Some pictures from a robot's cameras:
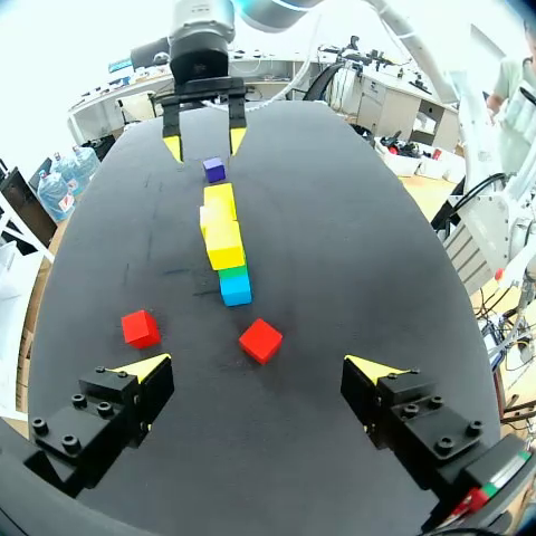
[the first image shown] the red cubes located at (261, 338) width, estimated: 3cm
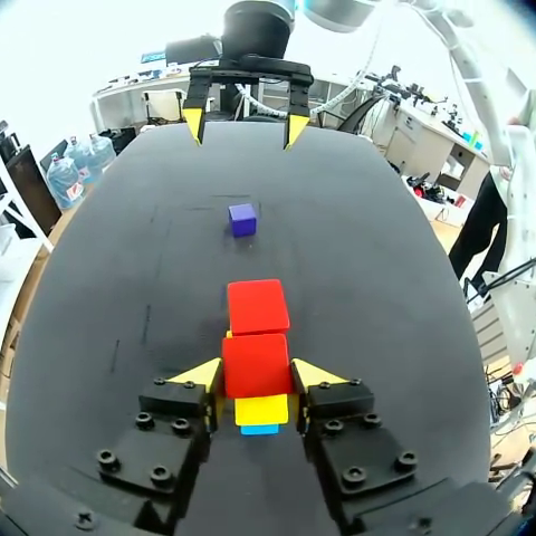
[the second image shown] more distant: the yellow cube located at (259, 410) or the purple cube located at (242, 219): the purple cube
